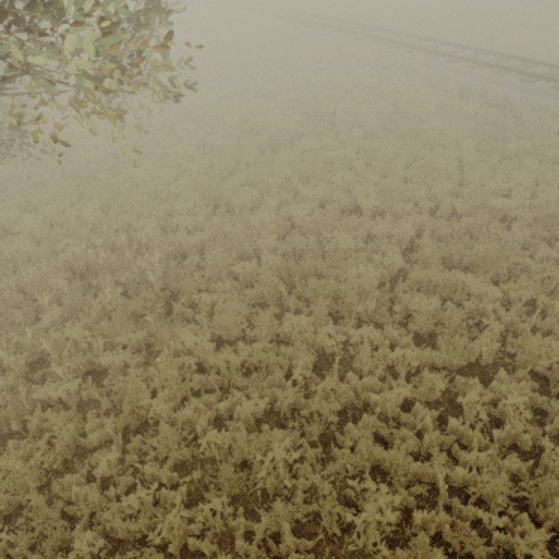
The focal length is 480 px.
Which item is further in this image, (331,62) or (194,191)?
(331,62)

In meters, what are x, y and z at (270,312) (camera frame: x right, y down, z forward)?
(-0.17, 0.55, 8.73)

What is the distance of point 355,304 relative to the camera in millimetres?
8563

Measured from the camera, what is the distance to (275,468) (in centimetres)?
685

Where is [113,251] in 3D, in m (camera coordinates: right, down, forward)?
(-3.94, -0.72, 11.21)

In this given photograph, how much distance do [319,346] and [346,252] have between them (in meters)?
2.79

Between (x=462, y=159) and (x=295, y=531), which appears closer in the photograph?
(x=295, y=531)

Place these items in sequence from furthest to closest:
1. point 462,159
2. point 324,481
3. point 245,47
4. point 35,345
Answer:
point 245,47
point 462,159
point 35,345
point 324,481

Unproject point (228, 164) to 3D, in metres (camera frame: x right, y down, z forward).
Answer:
(-1.48, -3.38, 13.51)

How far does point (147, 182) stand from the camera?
13.1 metres

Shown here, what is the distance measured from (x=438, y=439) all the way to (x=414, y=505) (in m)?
0.94

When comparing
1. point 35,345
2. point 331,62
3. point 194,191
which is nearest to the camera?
point 35,345

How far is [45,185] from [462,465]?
11.9 meters

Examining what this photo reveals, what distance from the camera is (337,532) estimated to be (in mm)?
5792

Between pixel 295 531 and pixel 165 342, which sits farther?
pixel 165 342

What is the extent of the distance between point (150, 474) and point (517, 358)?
5.85 metres

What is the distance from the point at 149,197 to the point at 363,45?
15995 mm

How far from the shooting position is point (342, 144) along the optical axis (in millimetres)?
14291

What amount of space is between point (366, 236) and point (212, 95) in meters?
11.2

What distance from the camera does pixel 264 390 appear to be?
751 centimetres

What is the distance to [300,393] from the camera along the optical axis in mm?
7633

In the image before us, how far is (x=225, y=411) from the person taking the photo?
7.50m

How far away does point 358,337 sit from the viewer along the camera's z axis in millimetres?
8187
